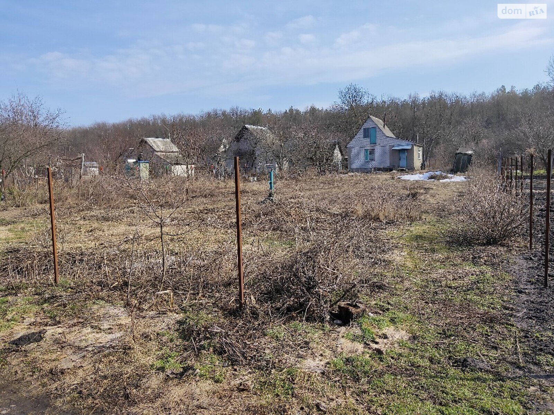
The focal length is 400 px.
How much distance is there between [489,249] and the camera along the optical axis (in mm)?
7383

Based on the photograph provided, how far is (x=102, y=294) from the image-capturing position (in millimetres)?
5191

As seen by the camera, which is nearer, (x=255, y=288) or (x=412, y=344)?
(x=412, y=344)

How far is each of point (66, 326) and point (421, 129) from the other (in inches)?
2293

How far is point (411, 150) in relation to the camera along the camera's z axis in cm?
4250

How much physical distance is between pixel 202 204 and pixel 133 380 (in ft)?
40.6

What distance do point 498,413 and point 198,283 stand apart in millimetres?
3617

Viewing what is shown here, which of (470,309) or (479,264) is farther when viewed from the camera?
(479,264)

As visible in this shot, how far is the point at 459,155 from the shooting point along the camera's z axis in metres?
34.6

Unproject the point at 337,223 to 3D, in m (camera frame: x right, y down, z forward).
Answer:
(1.44, 0.37, 9.53)

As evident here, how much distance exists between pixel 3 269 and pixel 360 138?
41307 mm

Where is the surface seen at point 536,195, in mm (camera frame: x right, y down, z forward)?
(10452, -480, 16109)

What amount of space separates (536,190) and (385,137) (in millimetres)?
25476

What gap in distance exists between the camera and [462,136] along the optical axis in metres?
49.2

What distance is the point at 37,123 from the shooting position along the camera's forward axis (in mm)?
17781

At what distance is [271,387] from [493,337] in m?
2.29

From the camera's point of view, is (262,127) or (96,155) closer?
(96,155)

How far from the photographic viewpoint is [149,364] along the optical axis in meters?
3.46

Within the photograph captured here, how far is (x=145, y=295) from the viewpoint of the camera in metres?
5.04

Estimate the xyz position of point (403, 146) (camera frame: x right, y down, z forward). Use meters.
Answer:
(13.21, -6.32, 41.69)

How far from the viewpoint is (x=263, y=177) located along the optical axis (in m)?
27.9

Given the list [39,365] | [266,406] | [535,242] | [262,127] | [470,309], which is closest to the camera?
[266,406]

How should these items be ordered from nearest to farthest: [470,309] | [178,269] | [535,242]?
[470,309]
[178,269]
[535,242]
